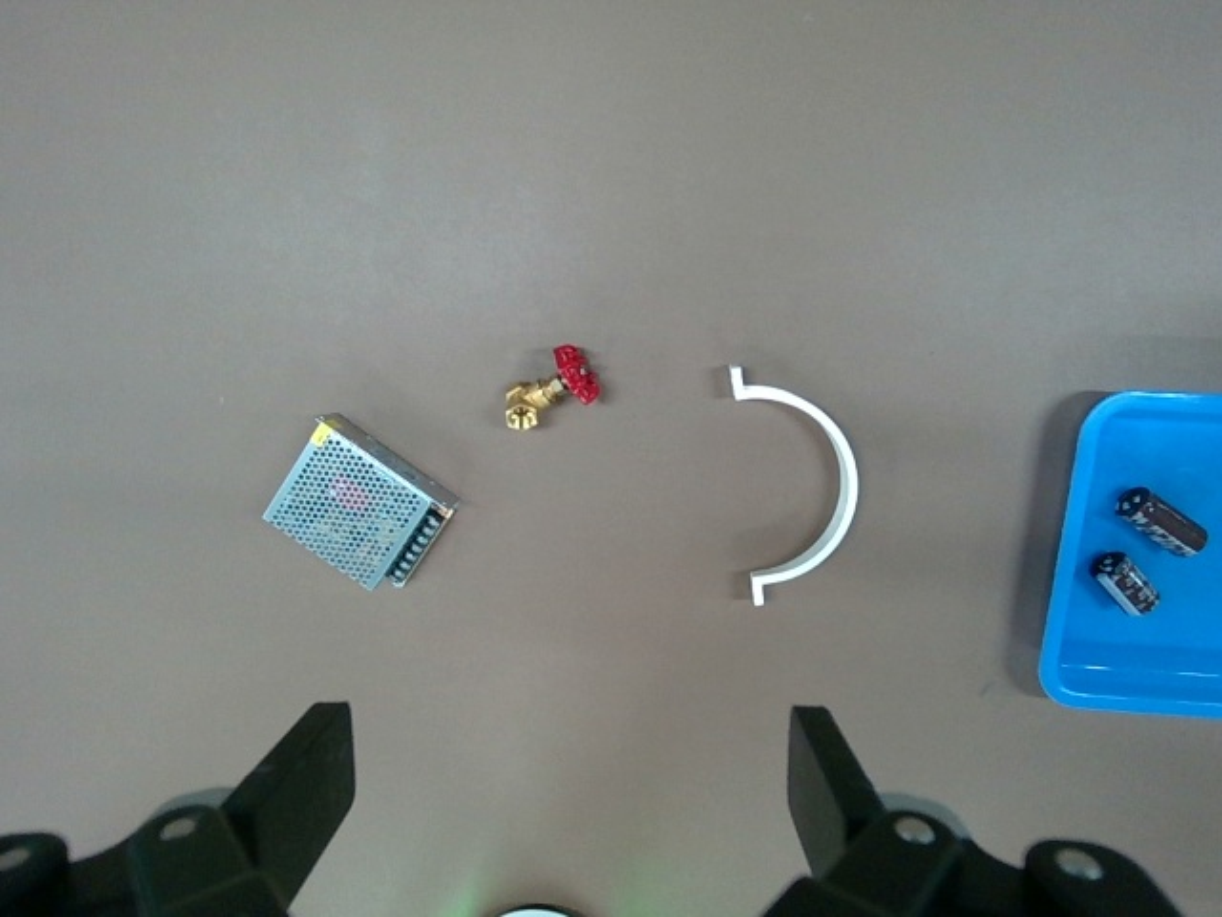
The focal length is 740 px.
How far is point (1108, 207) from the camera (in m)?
0.564
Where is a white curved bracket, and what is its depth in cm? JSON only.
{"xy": [787, 572], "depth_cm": 60.9}
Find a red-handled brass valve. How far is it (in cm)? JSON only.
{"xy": [575, 381], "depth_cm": 56.5}
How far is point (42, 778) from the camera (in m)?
0.709
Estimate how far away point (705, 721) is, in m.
0.663
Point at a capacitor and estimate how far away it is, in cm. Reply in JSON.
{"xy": [1114, 572], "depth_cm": 58.9}
